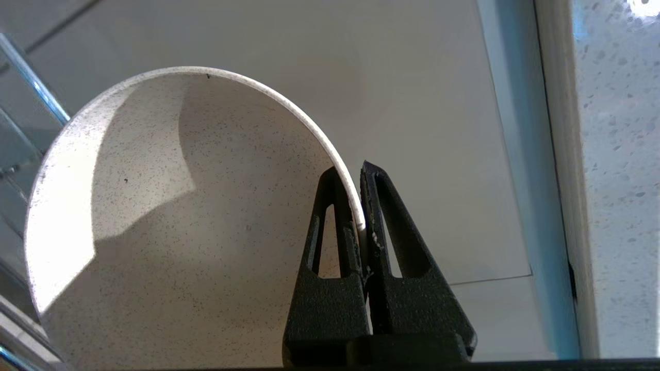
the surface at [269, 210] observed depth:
17 cm
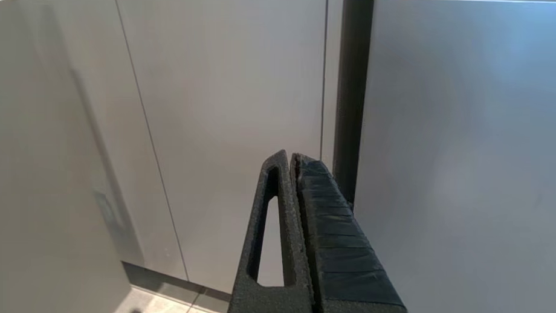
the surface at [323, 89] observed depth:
53 cm
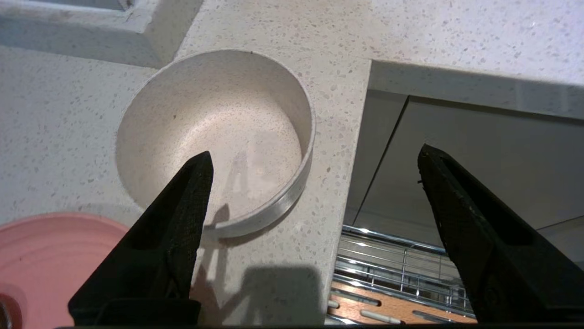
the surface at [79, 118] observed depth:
27 cm
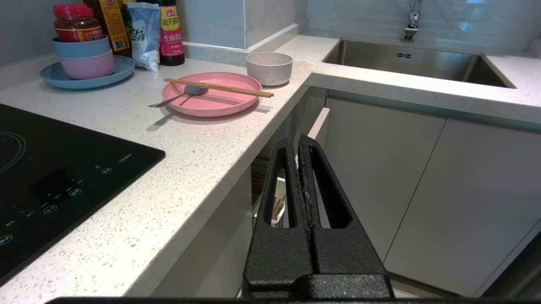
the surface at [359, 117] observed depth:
78 cm
